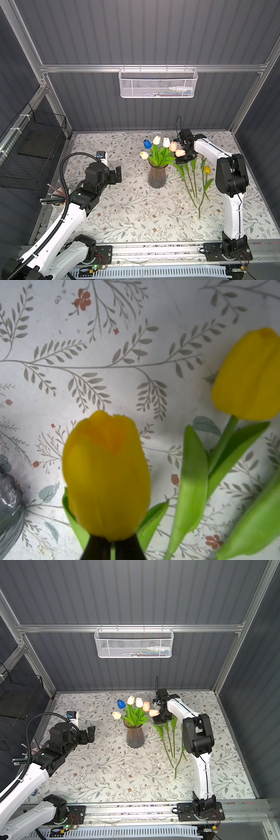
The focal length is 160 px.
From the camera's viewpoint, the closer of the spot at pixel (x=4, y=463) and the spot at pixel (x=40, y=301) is the spot at pixel (x=40, y=301).
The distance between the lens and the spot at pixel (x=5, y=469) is 0.14 metres.
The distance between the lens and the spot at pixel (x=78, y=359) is 0.11 metres.
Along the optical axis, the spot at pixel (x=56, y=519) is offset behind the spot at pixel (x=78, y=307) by 0.05 metres.
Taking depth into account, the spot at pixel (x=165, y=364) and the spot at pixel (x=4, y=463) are 0.17 metres apart.
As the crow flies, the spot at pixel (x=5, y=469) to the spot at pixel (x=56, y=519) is 0.07 metres.
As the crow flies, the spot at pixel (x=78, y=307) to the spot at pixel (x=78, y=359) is 0.03 metres.
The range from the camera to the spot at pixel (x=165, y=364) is 0.11 metres.
